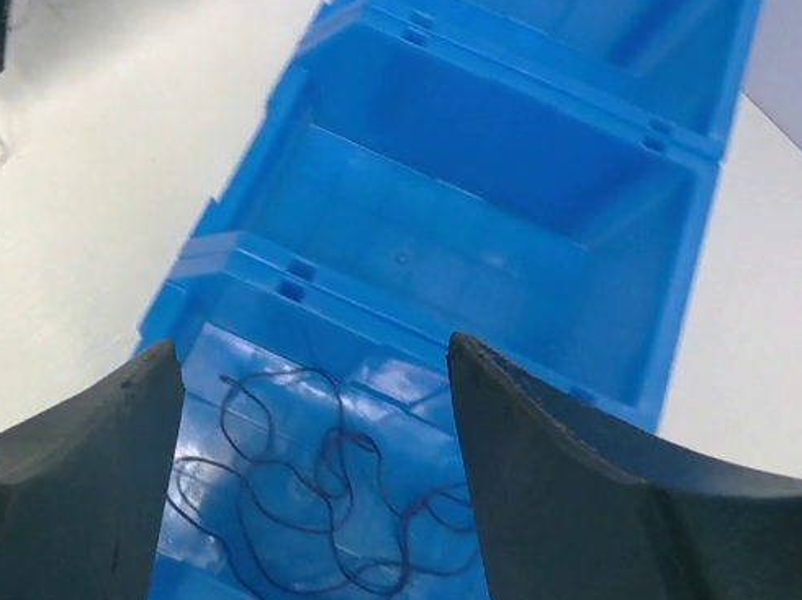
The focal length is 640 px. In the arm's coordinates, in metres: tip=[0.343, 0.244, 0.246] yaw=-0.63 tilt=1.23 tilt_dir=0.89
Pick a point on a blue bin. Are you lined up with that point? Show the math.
Blue bin: pixel (619, 5)
Going straight down, the gripper lands at: (274, 442)
Error right in the image ~ 0.225 m
Error up in the image ~ 0.282 m
Image right, in the arm's axes = (cos(yaw), sin(yaw)) = (cos(-0.63), sin(-0.63)) = (0.808, -0.589)
Image up, in the arm's axes = (-sin(yaw), cos(yaw)) = (0.589, 0.808)
Move = error right * image right + error up * image up = 0.225 * (0.808, -0.589) + 0.282 * (0.589, 0.808) = (0.348, 0.095) m
New position = tip + move = (0.343, 0.244) + (0.348, 0.095) = (0.691, 0.339) m
Distance to move = sqrt(0.348**2 + 0.095**2) = 0.361 m
Lined up (within 0.02 m)? 0.361 >= 0.02, so no
